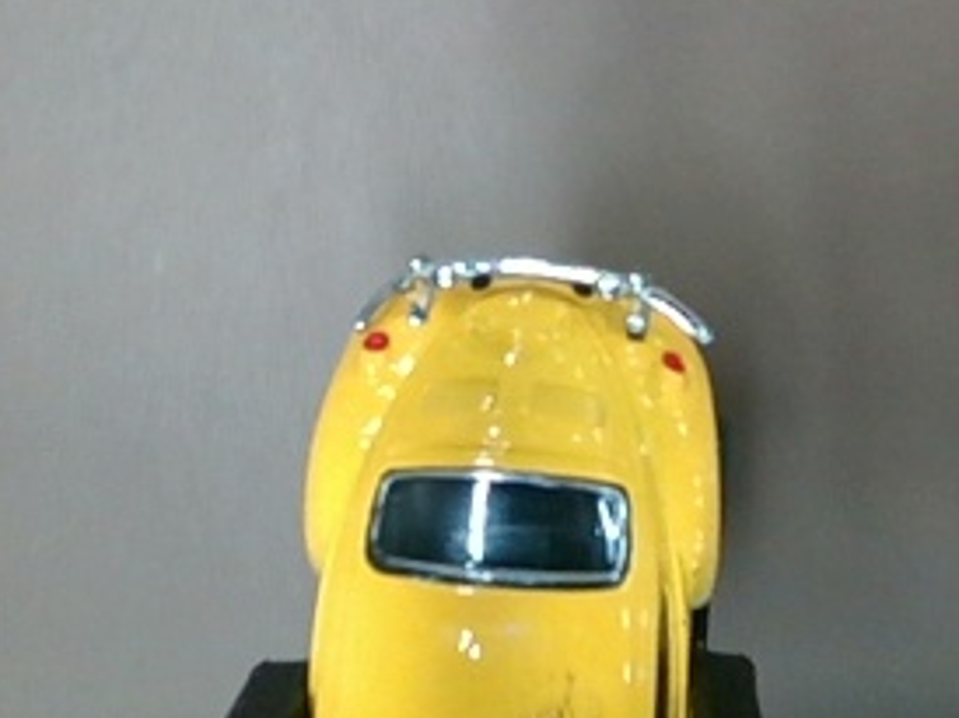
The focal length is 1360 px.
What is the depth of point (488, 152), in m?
0.285
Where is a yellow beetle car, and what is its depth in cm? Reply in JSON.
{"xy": [512, 474], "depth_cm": 13.8}
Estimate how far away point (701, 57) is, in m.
0.283
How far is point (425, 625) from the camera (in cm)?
13.6
